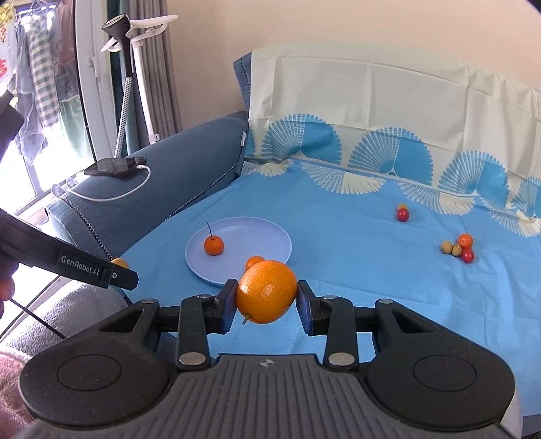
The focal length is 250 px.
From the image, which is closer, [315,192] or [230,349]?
[230,349]

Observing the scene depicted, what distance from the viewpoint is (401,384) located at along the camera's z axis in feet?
0.144

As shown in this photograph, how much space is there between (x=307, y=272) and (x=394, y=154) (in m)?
0.480

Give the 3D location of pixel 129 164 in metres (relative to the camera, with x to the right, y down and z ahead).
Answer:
(-0.276, -0.124, 0.441)

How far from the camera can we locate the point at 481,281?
34.7 centimetres

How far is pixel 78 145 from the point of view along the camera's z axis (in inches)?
63.20

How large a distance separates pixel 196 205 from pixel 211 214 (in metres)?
0.044

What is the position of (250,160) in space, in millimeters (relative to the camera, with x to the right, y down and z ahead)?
(-58, -217, 803)

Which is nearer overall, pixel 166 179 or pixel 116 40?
pixel 166 179

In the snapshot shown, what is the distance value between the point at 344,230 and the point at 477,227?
36.8cm

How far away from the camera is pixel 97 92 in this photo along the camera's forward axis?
33.36 inches

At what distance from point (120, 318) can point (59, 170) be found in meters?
2.464

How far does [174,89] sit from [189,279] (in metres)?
0.998

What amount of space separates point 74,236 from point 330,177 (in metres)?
0.636

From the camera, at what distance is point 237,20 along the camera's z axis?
2.418ft

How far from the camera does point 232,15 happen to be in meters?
0.731

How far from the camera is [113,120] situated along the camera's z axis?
930mm

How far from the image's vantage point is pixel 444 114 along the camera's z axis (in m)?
0.550

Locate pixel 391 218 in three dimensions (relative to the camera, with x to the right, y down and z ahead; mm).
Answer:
(284, -18, 539)

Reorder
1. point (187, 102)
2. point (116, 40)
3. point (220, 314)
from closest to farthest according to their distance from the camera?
1. point (220, 314)
2. point (116, 40)
3. point (187, 102)

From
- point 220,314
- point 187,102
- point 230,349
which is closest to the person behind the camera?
point 220,314

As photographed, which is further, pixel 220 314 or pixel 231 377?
pixel 220 314

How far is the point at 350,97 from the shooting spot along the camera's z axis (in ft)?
2.103
